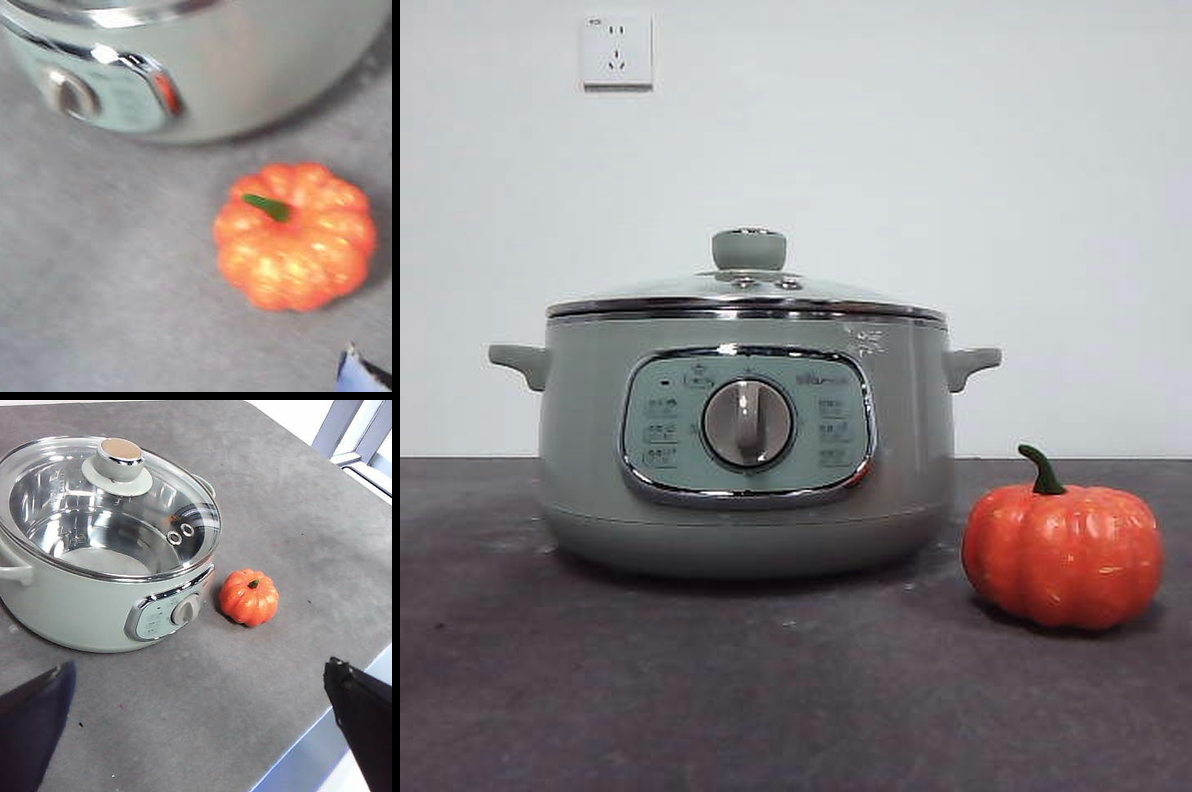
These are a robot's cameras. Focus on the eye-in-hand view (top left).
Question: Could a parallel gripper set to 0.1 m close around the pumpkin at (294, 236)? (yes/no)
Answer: yes

